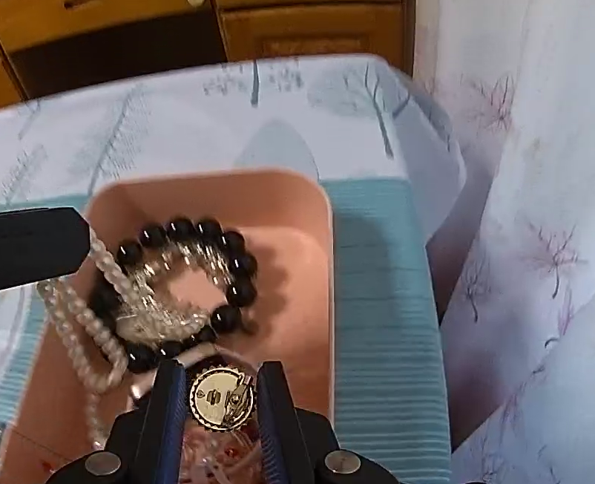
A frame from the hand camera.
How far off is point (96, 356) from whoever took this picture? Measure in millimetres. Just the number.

208

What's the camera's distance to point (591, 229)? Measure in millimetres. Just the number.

328

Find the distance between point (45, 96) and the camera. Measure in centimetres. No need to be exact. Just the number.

90

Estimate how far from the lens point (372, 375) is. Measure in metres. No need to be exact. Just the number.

0.21

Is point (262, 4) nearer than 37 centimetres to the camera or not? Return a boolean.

False

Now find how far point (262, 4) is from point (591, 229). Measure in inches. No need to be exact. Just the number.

26

